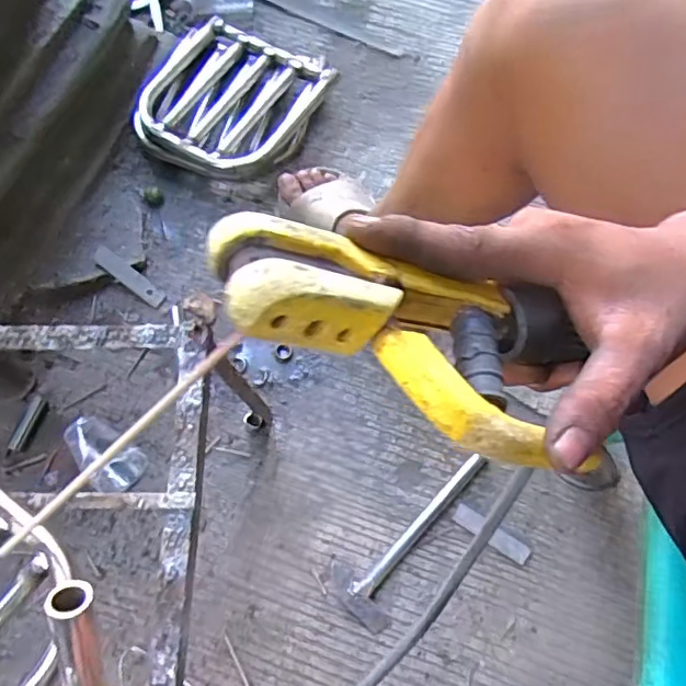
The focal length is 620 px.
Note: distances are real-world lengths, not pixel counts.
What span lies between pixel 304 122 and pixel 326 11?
0.298 meters

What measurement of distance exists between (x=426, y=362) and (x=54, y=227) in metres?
0.840

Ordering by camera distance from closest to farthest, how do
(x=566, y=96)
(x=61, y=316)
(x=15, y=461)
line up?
(x=566, y=96) < (x=15, y=461) < (x=61, y=316)

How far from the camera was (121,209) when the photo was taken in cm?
94.0

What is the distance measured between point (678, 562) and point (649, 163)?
0.312 meters

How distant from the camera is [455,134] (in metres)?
0.476

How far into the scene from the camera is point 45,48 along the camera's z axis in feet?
2.791

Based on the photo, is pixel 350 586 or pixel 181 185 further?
pixel 181 185

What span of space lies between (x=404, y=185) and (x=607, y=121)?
0.250 m

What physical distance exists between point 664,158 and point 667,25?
7.2 centimetres

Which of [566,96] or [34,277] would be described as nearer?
[566,96]

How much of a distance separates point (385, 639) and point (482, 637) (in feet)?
0.377

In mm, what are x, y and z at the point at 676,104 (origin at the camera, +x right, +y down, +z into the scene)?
(190, -135, 349)

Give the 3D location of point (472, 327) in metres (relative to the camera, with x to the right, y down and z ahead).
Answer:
(0.051, -0.006, 0.243)

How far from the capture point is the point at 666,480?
1.455 ft

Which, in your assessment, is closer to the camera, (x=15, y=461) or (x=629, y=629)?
(x=629, y=629)

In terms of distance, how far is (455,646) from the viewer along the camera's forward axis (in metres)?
0.716

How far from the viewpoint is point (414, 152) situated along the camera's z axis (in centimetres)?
55.5

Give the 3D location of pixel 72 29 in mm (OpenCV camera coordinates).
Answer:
(-376, -437, 872)

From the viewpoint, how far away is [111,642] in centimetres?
73.7

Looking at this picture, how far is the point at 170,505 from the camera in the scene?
50.4 centimetres

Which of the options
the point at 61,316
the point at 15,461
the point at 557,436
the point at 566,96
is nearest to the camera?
the point at 557,436

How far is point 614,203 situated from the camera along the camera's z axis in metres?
0.388
